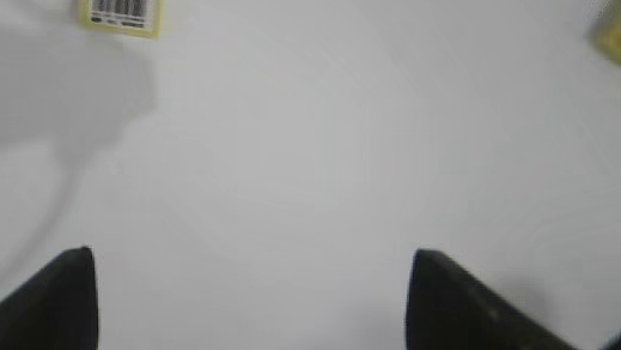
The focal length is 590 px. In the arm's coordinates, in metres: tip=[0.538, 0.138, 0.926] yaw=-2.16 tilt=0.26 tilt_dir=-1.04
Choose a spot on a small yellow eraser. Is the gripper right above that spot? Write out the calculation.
Small yellow eraser: pixel (114, 5)
Going straight down, the gripper lands at: (209, 169)
Offset right in the image ≈ -0.039 m
Offset up in the image ≈ 0.069 m
Image right, in the arm's axes = (cos(yaw), sin(yaw)) = (cos(-2.16), sin(-2.16)) = (-0.556, -0.831)
Image up, in the arm's axes = (-sin(yaw), cos(yaw)) = (0.831, -0.556)
Move = offset right · image right + offset up · image up = -0.039 · (-0.556, -0.831) + 0.069 · (0.831, -0.556) = (0.079, -0.006) m
New position = tip + move = (0.538, 0.138) + (0.079, -0.006) = (0.617, 0.132) m
Length of the move = √(0.079² + (-0.006)²) = 0.079 m
Lined up (within 0.02 m)? 0.079 ≥ 0.02, so no
